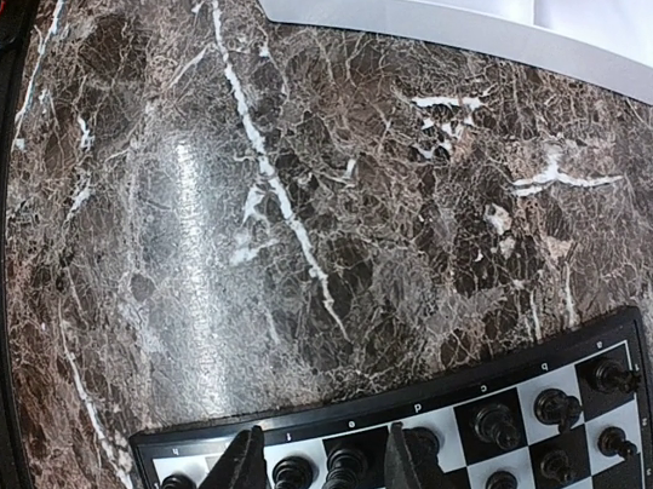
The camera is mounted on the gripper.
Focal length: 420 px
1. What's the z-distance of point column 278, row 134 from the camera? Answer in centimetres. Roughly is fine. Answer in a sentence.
Point column 278, row 134 is at a depth of 22 cm.
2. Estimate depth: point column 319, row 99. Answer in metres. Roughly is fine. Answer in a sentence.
Point column 319, row 99 is at a depth of 0.22 m.
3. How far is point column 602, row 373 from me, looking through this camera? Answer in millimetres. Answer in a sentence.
From the lens, point column 602, row 373 is about 160 mm away.
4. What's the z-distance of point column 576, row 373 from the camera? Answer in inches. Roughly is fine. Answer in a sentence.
Relative to the camera, point column 576, row 373 sits at a depth of 7 in.
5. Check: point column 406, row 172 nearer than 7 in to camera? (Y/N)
N.
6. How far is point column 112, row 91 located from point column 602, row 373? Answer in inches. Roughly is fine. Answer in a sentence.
The vector from point column 112, row 91 to point column 602, row 373 has a length of 13 in.
